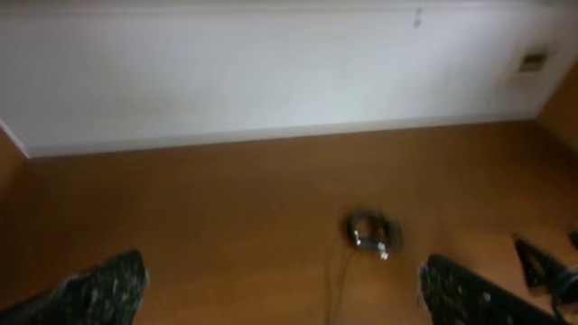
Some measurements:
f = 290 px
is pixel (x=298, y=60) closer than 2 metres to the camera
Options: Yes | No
Yes
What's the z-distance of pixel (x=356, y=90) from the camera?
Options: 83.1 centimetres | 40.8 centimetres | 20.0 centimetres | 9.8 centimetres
83.1 centimetres
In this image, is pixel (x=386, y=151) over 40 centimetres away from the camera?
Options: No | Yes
Yes
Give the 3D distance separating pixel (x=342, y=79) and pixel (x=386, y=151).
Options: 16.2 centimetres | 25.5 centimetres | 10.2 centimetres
25.5 centimetres
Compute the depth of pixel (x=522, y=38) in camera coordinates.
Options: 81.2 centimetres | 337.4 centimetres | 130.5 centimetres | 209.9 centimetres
81.2 centimetres
